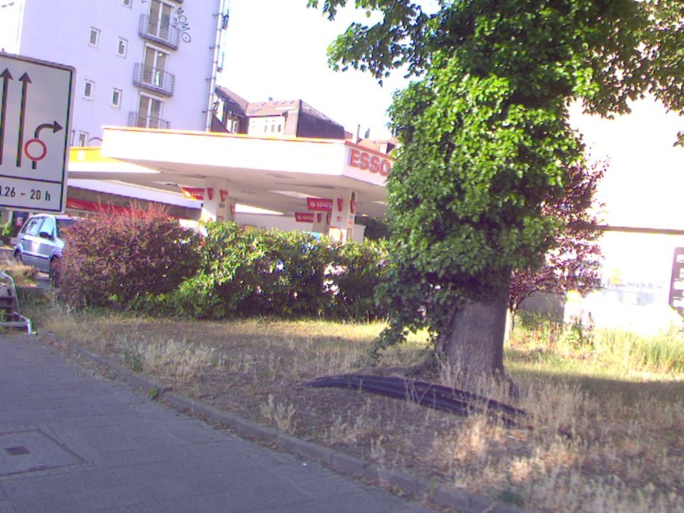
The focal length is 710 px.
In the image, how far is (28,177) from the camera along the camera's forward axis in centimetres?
989

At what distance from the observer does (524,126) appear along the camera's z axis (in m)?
5.50

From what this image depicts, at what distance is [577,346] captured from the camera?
11847 millimetres

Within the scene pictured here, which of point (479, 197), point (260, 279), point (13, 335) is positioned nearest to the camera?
point (479, 197)

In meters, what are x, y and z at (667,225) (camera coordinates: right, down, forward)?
(10.85, -0.99, 23.09)

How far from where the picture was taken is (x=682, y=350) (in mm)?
10950

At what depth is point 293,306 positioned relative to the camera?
40.1ft

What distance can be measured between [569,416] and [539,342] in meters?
7.00

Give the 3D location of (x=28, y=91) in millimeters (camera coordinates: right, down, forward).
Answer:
(-4238, -2150, 9799)

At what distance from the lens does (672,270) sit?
23.3 meters

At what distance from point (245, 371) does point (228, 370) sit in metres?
0.22

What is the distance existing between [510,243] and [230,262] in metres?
6.41

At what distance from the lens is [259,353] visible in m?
7.96

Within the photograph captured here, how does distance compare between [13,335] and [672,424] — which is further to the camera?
[13,335]

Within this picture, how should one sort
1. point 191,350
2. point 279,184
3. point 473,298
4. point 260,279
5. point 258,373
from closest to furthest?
point 473,298
point 258,373
point 191,350
point 260,279
point 279,184

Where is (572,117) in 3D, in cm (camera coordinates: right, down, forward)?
(179, -103, 542)

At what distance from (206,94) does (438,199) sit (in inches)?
1670

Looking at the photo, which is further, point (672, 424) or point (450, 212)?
point (672, 424)

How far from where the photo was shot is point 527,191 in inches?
231

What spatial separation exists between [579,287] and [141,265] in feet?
24.4

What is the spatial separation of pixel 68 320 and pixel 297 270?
395cm

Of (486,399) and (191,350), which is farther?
(191,350)

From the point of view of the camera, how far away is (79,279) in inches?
410
